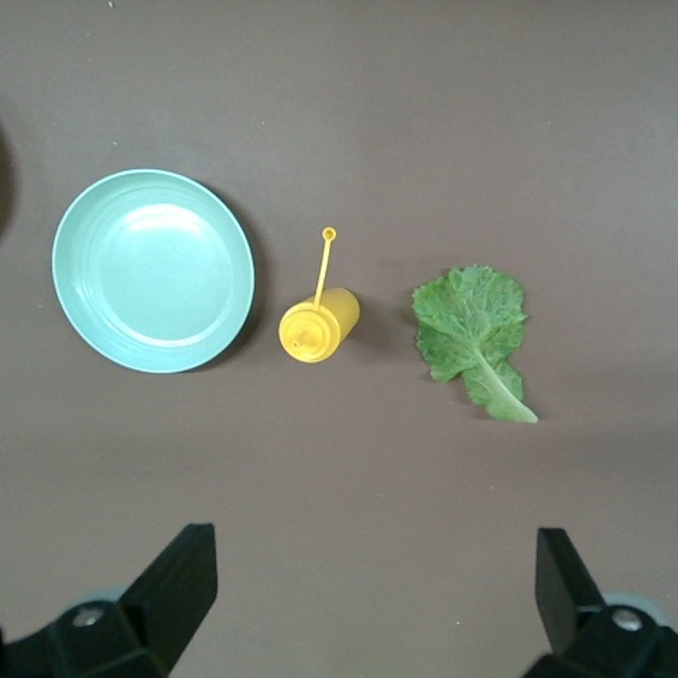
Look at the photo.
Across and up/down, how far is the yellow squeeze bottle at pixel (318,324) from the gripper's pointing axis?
6.1 centimetres to the left, then 4.4 centimetres up

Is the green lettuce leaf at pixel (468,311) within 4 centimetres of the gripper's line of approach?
no

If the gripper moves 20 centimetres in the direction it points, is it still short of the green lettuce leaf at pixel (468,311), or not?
yes

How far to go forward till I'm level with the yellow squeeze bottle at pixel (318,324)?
25.4 centimetres

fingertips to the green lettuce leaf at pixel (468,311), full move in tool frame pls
6.4 centimetres to the right, then 4.5 centimetres up, then 38.6 centimetres forward

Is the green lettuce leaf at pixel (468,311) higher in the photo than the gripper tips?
yes

